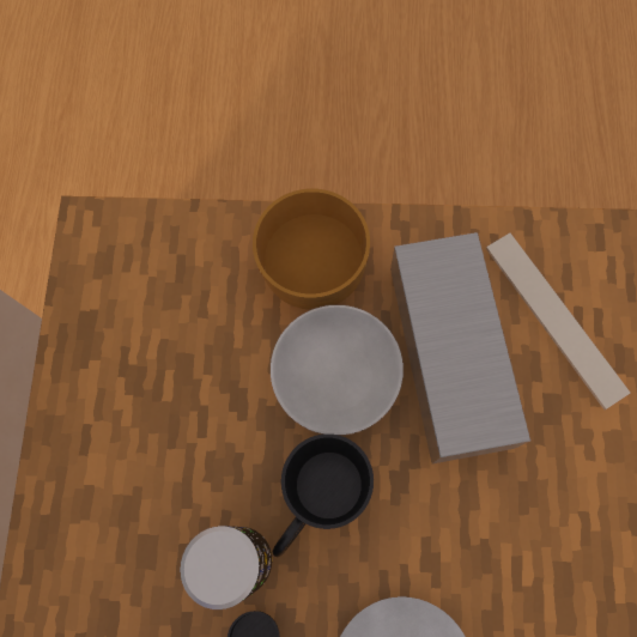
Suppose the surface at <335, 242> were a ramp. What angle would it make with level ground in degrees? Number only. 0
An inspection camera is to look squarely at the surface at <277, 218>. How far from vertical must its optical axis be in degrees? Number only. 86
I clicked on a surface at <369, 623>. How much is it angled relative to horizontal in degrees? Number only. 20
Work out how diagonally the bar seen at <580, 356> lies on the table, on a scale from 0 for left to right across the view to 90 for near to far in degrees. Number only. 59
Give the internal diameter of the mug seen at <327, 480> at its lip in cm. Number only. 8
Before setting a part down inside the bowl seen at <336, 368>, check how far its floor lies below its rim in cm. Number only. 4
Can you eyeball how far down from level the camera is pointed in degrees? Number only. 73
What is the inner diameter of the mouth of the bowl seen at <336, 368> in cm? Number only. 13
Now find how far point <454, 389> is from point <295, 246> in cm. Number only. 25
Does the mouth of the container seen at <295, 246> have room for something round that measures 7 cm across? yes
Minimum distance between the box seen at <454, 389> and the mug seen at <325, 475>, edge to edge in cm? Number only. 7
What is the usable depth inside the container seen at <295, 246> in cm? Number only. 5
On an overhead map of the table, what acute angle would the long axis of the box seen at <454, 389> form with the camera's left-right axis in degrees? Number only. 80
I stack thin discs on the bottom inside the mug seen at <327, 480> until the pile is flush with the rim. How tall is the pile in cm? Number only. 7
